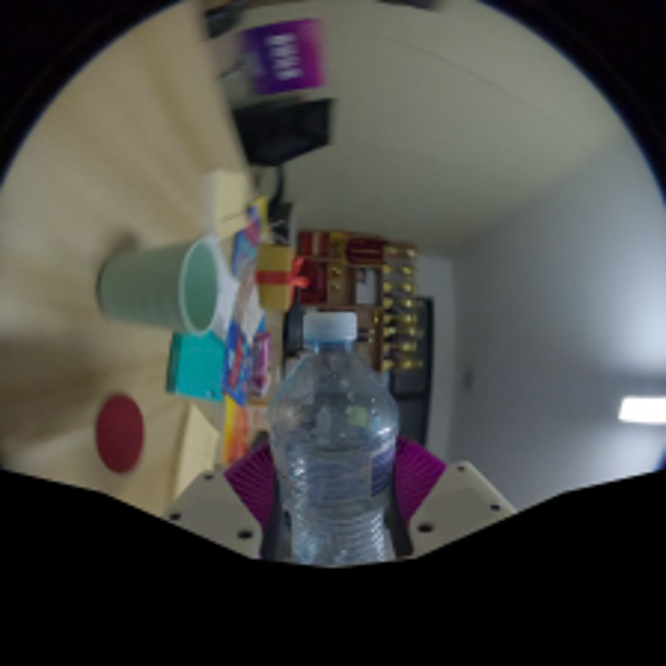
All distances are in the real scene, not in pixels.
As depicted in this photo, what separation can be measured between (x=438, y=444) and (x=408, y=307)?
2205 millimetres

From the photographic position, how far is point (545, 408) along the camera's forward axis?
176.5cm

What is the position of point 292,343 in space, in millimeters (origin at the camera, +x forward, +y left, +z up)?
(2341, 380, -107)

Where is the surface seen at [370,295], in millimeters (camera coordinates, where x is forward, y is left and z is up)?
(3483, -480, 485)

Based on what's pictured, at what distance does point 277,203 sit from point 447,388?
3462mm

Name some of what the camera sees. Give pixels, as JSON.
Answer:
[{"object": "clear water bottle", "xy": [331, 447]}]

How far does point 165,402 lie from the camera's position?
0.300m

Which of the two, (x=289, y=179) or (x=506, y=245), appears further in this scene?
(x=506, y=245)

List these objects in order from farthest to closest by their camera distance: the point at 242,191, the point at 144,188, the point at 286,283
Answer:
the point at 286,283
the point at 242,191
the point at 144,188

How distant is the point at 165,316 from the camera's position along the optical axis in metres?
0.169

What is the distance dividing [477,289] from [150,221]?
363.8 cm

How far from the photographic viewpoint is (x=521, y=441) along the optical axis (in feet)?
6.600

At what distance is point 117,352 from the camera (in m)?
0.200

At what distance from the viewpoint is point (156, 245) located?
0.258 m

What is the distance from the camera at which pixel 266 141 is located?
1155mm

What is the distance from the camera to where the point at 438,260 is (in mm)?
3779

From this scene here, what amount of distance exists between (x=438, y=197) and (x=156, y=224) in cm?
270.1
